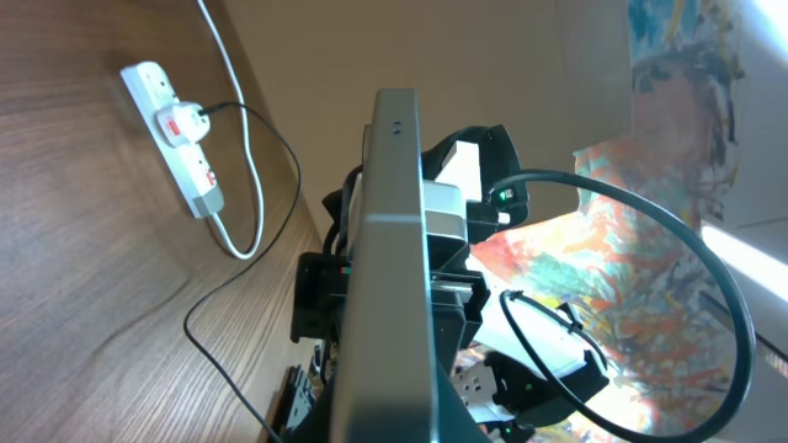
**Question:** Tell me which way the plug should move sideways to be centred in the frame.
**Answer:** Right.

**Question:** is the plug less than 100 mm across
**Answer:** Yes.

